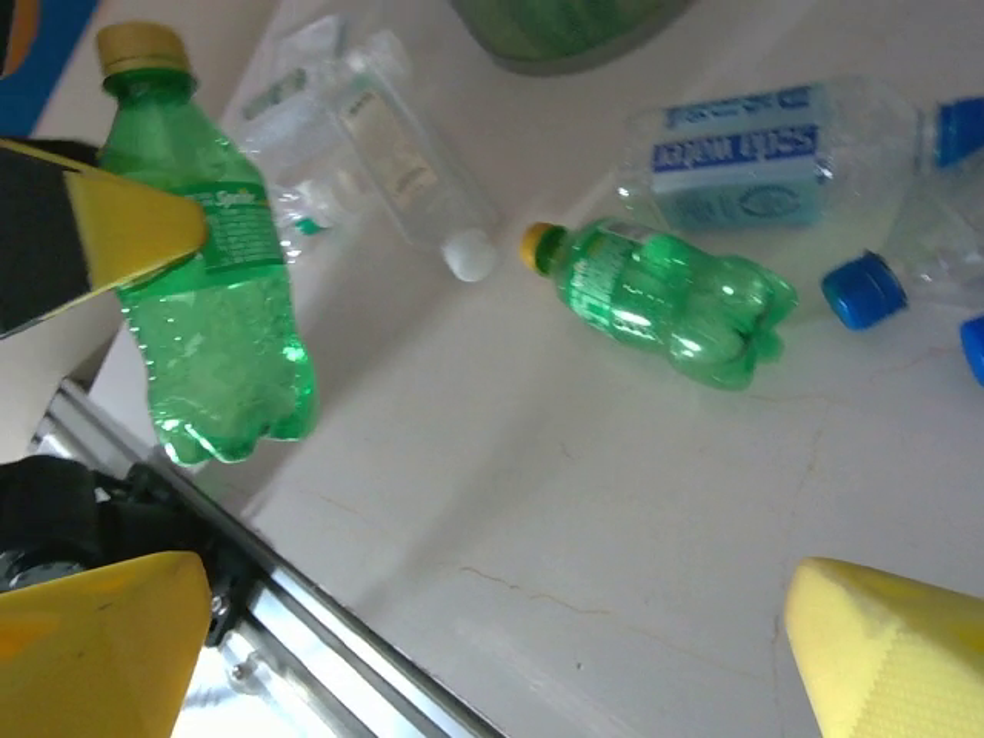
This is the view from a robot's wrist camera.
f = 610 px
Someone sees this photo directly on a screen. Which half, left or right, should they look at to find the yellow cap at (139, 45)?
Left.

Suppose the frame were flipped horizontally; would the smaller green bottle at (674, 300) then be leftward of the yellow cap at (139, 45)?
Yes.

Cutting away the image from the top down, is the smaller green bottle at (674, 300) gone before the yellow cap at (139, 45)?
No.

